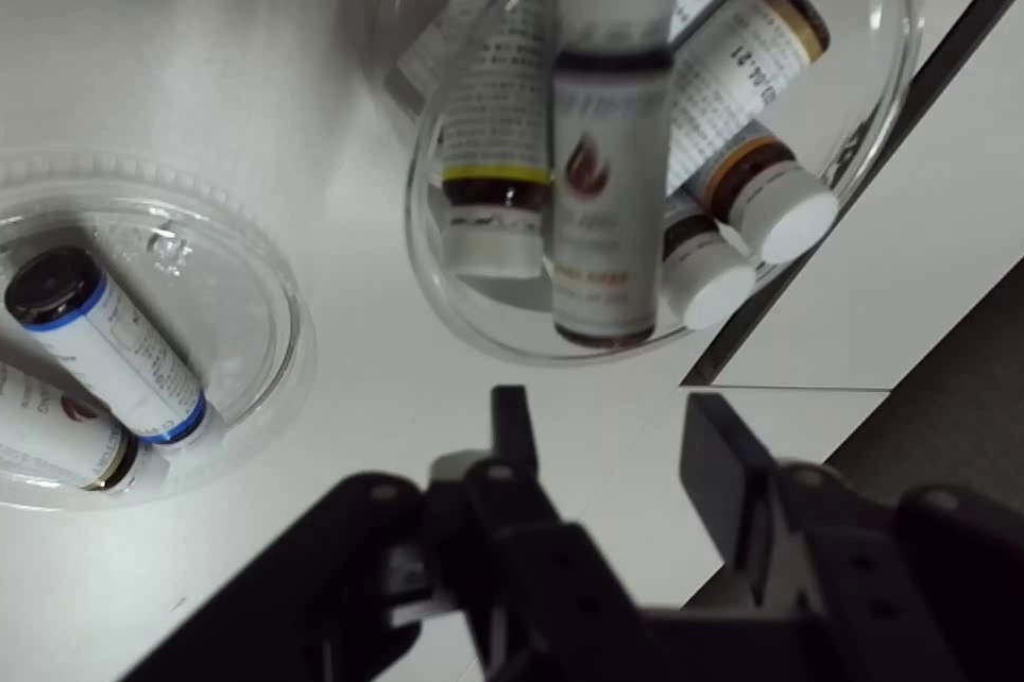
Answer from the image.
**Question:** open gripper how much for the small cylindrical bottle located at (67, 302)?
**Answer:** About 2.3 centimeters

